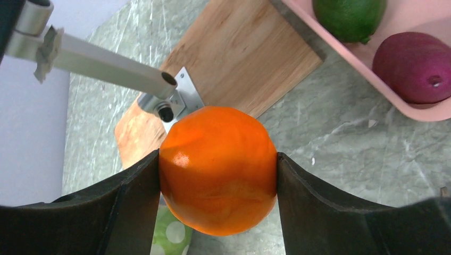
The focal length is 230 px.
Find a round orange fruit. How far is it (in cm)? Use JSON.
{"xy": [218, 170], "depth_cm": 11.5}
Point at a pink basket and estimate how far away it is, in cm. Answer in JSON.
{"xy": [395, 24], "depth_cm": 23.1}
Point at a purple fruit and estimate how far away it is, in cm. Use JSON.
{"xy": [412, 66], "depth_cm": 15.9}
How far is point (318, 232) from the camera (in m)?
0.069
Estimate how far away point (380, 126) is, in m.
0.233
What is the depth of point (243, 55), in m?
0.333
